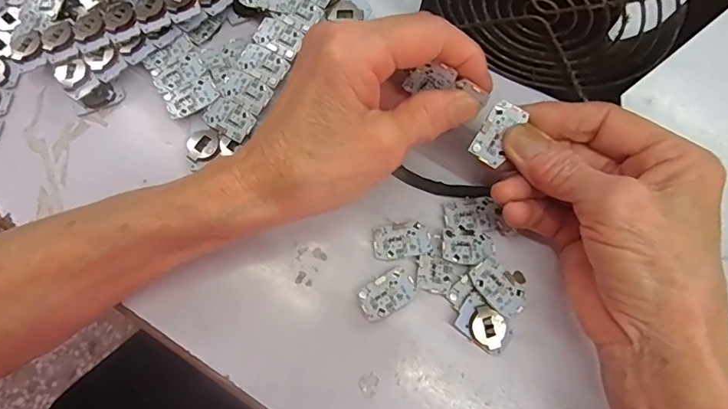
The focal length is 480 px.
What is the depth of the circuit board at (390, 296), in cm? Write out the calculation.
Edges: (361, 310), (414, 277)
Real size ≈ 3.2 cm
Size in the image = √((414 - 361)² + (310 - 277)²) = 62 px
Depth = focal length × real size / size in the image = 480 × 3.2 / 62 = 24.8 cm
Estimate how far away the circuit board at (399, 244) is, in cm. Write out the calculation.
Edges: (372, 244), (433, 237)
Real size ≈ 3.2 cm
Size in the image = √((433 - 372)² + (244 - 237)²) = 61 px
Depth = focal length × real size / size in the image = 480 × 3.2 / 61 = 25.2 cm
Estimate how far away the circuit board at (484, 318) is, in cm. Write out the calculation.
Edges: (460, 306), (506, 342)
Real size ≈ 2.9 cm
Size in the image = √((506 - 460)² + (342 - 306)²) = 58 px
Depth = focal length × real size / size in the image = 480 × 2.9 / 58 = 24.0 cm
